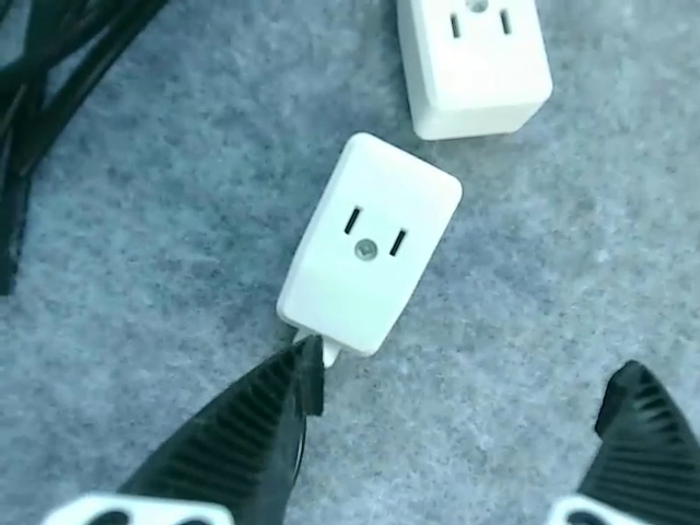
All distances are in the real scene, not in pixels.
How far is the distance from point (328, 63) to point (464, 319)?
0.084 metres

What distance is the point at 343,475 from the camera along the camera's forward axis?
14.3 centimetres

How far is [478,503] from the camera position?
0.147m

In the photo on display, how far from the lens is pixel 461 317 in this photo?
0.146 m

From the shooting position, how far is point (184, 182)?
139 millimetres

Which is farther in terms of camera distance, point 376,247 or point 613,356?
point 613,356

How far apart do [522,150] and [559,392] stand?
7.4cm

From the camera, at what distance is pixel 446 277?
146mm

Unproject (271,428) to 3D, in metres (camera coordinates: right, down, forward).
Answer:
(-0.018, 0.032, 0.095)

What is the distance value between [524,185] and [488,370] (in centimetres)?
5.6

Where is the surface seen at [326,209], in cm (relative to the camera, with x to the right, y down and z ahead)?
(-0.9, -1.3, 12.1)

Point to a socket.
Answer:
(371,244)

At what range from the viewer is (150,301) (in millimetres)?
138

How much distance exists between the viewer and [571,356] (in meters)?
0.150

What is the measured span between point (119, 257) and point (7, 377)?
0.045 metres

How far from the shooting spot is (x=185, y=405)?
139mm
